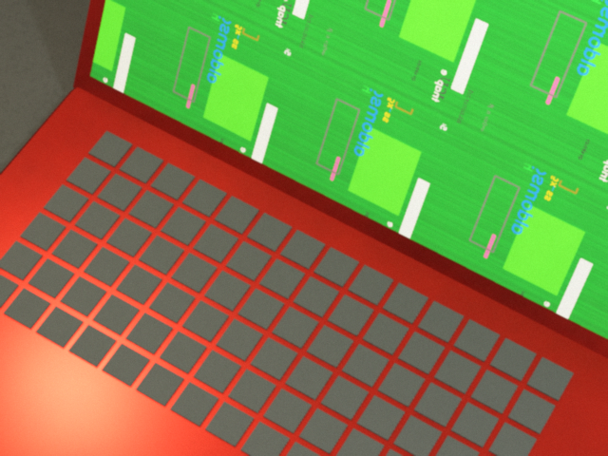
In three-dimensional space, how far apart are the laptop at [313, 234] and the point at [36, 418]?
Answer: roughly 15.9cm
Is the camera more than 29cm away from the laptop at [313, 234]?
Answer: Yep.
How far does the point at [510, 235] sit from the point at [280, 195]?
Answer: Straight line: 11.9cm.
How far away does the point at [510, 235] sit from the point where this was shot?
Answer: 65.1cm or so.
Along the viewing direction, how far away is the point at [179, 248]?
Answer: 68.3cm or so.
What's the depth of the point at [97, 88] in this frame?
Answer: That's 72.9cm.
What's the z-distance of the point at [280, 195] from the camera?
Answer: Somewhere near 69.9cm.
